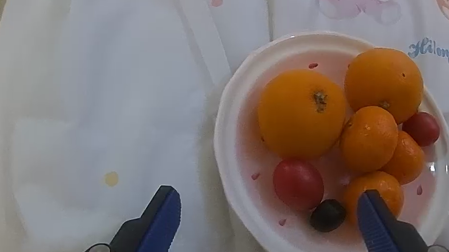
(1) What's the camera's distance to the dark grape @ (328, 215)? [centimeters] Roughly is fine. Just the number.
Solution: 18
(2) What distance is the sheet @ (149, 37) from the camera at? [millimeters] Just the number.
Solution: 220
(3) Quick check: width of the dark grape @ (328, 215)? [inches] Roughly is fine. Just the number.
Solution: 1
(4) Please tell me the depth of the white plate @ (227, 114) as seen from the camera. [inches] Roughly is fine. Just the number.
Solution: 8
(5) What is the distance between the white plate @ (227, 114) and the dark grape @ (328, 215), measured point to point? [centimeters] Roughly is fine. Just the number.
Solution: 9
